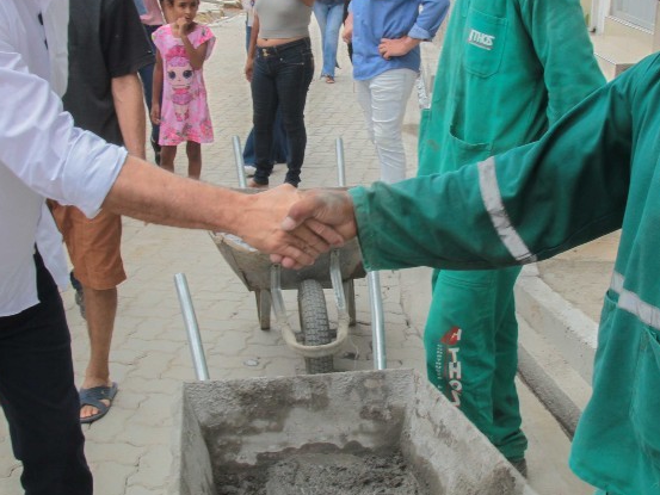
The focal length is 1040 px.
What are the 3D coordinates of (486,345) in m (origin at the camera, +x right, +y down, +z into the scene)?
(0.52, 0.33, 3.46)

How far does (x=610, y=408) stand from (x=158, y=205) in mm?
1037

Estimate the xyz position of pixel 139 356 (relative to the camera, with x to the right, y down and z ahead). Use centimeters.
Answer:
(-89, 51, 497)

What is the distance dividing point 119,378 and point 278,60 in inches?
128

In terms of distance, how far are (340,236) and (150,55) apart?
7.23ft

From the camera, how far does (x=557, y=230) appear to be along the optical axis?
2037 millimetres

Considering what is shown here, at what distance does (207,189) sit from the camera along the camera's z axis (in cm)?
234

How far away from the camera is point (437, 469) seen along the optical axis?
109 inches

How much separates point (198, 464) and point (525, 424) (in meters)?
1.96

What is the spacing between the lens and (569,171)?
199 centimetres

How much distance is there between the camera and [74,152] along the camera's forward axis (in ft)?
7.27

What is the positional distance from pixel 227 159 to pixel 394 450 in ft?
19.7

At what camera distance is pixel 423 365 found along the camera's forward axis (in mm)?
4815

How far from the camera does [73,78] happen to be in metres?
4.13

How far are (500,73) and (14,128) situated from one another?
65.8 inches

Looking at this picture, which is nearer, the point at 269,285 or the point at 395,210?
the point at 395,210

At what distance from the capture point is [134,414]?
14.4 feet

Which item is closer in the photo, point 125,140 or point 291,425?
point 291,425

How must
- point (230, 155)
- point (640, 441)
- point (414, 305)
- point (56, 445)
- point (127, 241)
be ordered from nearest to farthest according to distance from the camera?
point (640, 441) < point (56, 445) < point (414, 305) < point (127, 241) < point (230, 155)

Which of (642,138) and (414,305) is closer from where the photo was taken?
(642,138)

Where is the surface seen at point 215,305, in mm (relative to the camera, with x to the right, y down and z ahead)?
(-610, 310, 5638)

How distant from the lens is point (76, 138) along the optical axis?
2.25 m

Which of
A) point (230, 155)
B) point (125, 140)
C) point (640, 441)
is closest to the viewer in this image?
point (640, 441)
